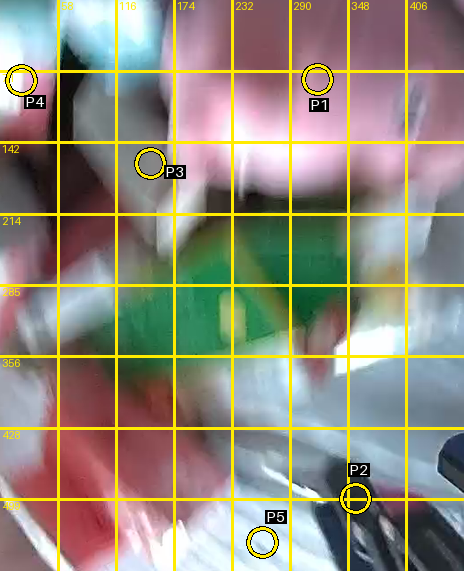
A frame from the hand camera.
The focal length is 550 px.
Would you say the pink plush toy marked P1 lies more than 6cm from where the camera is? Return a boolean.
true
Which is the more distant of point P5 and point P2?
point P5
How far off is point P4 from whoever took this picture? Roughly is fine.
22cm
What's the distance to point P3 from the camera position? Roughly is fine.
20cm
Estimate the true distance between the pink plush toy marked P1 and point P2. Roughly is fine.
18cm
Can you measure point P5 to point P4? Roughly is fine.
32cm
